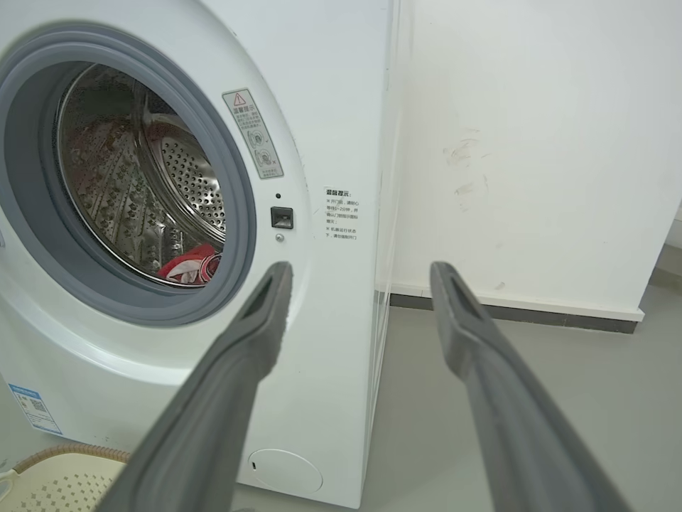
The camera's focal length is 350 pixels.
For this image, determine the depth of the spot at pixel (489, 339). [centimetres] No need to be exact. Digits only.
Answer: 8
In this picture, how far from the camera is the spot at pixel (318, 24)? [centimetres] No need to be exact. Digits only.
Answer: 26
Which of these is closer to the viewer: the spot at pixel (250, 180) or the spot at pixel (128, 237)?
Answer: spot at pixel (250, 180)
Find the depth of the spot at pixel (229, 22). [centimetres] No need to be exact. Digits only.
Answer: 27
